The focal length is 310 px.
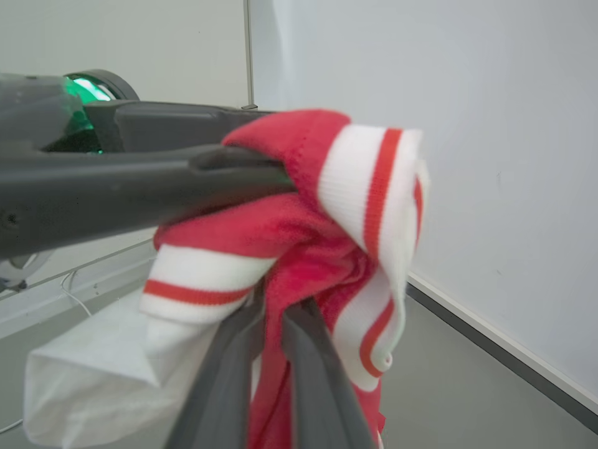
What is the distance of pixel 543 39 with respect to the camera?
46.6cm

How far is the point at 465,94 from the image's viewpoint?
0.585 m

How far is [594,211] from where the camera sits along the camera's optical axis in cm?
47.4

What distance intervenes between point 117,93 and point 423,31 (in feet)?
2.136

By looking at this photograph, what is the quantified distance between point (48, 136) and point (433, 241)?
0.766 meters

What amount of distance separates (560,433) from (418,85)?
2.369ft

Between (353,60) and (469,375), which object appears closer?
(469,375)

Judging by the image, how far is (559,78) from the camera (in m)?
0.466

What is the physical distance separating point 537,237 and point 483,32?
0.361 m

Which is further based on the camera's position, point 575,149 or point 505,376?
point 505,376

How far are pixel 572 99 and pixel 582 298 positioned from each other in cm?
32.3

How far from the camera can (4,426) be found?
0.479 meters

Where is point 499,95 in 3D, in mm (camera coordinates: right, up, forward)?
(337, 218, 540)

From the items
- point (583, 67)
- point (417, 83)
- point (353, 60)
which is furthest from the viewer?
point (353, 60)

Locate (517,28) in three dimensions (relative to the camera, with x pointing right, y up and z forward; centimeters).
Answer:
(33.5, 30.0, 49.0)

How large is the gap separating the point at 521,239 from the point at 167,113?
25.98 inches

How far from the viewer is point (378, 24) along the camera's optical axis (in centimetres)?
68.7

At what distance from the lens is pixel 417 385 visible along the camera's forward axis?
2.037 ft

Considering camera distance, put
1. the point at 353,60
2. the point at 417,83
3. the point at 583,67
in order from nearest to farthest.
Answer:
1. the point at 583,67
2. the point at 417,83
3. the point at 353,60

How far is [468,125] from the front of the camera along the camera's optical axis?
59.9 cm

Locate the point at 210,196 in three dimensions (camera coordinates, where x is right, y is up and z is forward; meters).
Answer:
(-0.022, 0.007, 0.073)

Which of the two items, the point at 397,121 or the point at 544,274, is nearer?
the point at 544,274

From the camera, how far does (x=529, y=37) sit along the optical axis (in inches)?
18.89
